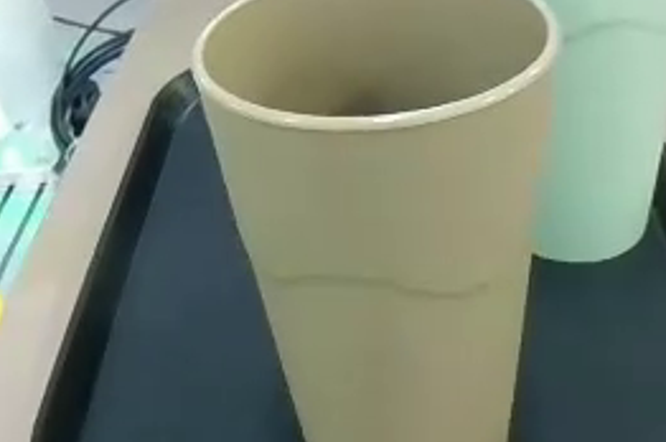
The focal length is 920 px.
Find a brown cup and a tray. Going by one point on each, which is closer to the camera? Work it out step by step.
Brown cup: at (346, 128), depth ≈ 17.9 cm
Tray: at (646, 387), depth ≈ 32.2 cm
Depths: 17.9 < 32.2
Answer: brown cup
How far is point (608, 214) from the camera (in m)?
0.37
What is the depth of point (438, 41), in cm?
25.2
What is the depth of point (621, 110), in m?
0.33
